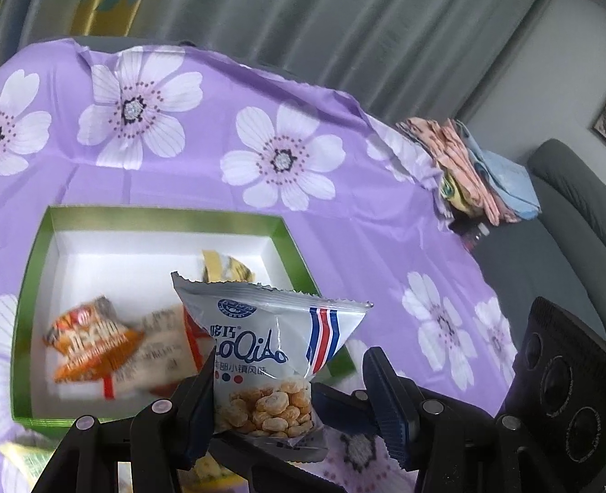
[request] What distance is the silver snack bag located at (274, 356) from the camera at?
[reply] 8.6 centimeters.
[request] What distance is pixel (314, 60) from the camera at?
[reply] 83.2 centimeters.
[request] What distance is the green box located at (288, 242) from the camera at?
[reply] 31.8 centimeters.
[request] What distance is the orange packet located at (92, 342) from the camera at?
[reply] 14.6 centimeters.
